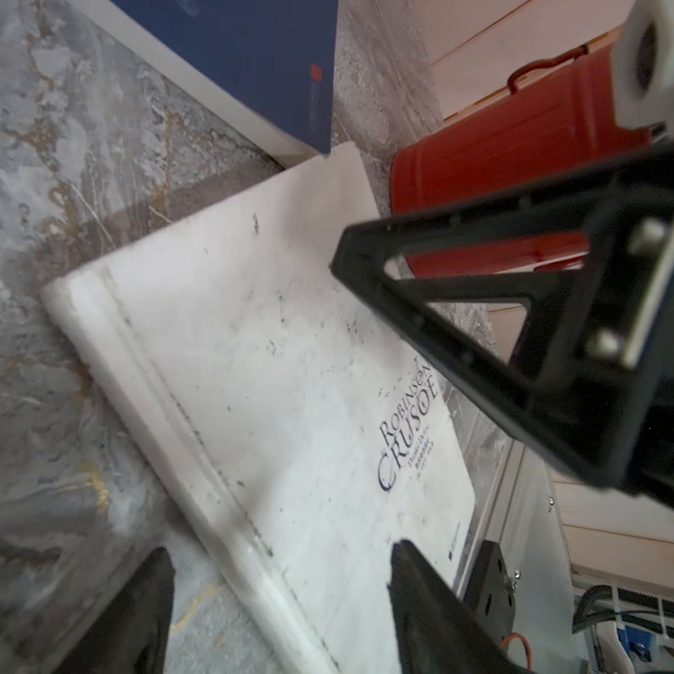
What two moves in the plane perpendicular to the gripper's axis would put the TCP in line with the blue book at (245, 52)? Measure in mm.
left: 11 millimetres; up: 116 millimetres
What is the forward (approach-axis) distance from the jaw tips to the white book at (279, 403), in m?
0.042 metres
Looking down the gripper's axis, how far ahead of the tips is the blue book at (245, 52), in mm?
108 millimetres
